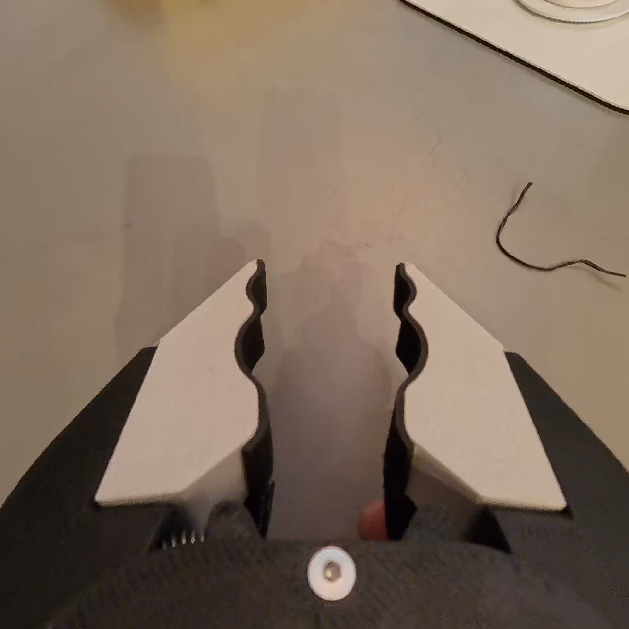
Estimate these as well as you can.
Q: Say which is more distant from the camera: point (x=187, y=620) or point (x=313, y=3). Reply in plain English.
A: Of point (x=187, y=620) and point (x=313, y=3), the one farther from the camera is point (x=313, y=3).
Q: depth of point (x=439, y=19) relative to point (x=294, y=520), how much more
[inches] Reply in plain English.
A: From the camera, point (x=439, y=19) is more distant than point (x=294, y=520) by 5.1 inches.
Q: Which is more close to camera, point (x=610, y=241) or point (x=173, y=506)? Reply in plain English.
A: Looking at point (x=610, y=241) and point (x=173, y=506), the camera sits closer to point (x=173, y=506).
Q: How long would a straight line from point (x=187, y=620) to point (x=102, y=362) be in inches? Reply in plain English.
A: Point (x=187, y=620) and point (x=102, y=362) sit about 6.4 inches from each other.
